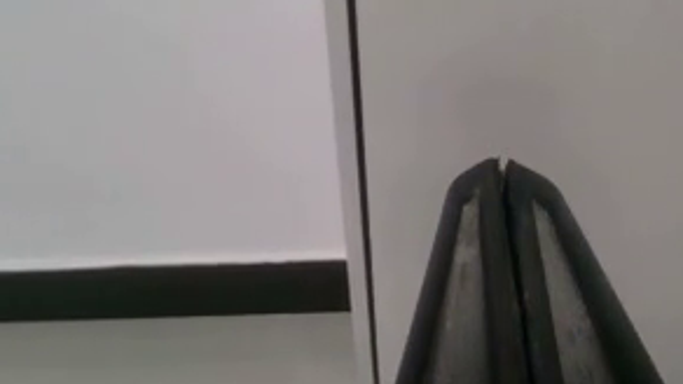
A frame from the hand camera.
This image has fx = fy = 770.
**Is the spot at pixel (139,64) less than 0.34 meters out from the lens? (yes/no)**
no

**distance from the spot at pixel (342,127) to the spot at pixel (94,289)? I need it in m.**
approximately 0.534 meters

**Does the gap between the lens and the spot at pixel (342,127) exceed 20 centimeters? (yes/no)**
yes

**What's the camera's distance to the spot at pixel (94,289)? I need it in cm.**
approximately 77.5 centimeters

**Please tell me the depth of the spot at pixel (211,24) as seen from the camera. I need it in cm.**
approximately 59.5 centimeters

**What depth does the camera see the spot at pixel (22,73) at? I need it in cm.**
approximately 63.4 centimeters

